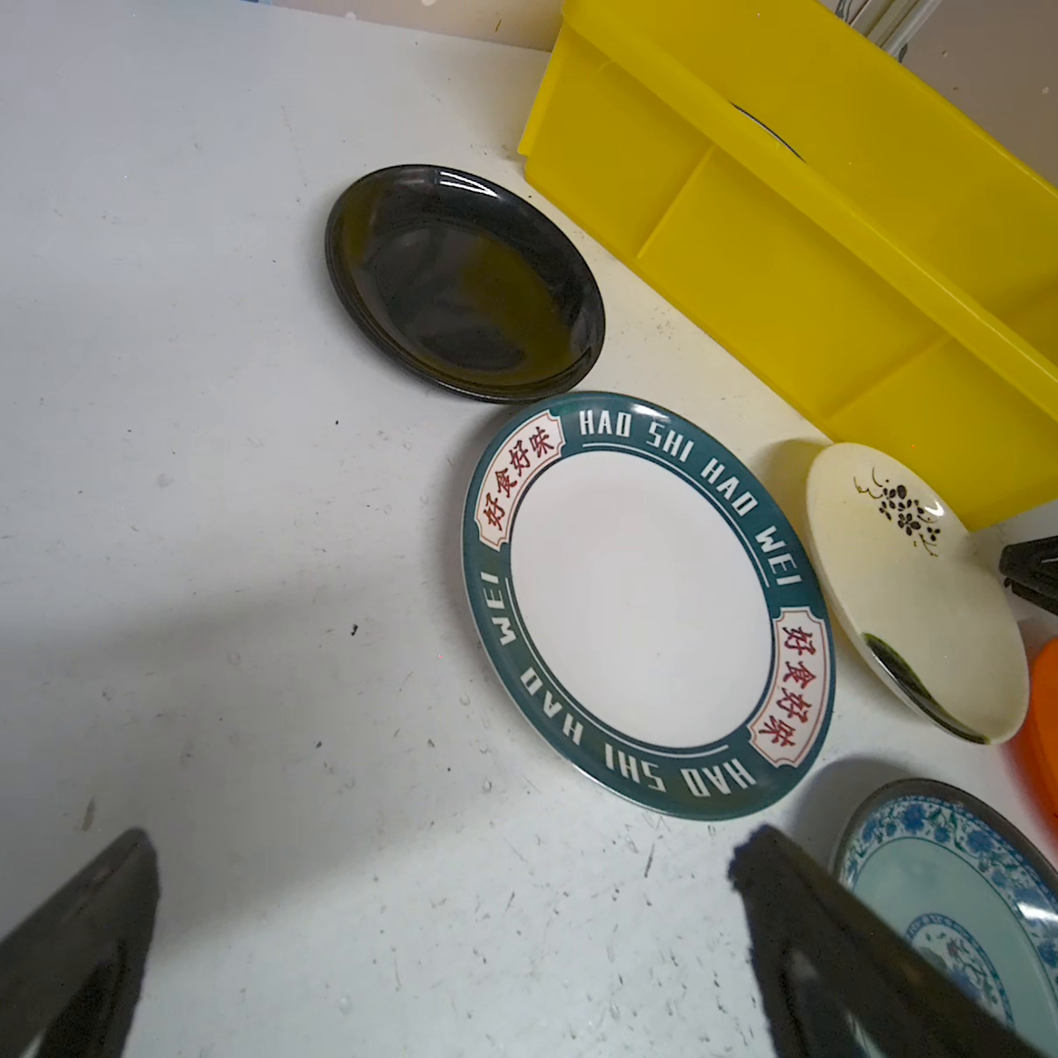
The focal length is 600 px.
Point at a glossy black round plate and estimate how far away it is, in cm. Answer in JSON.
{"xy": [464, 284], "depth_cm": 31.8}
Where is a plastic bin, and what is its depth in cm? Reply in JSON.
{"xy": [905, 280], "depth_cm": 28.4}
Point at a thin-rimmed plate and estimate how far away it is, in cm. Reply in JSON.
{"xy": [935, 861], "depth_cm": 25.3}
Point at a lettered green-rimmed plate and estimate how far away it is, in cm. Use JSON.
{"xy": [646, 600], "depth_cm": 27.1}
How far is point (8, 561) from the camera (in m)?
0.195
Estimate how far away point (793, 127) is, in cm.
45.7
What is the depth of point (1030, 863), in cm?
25.5
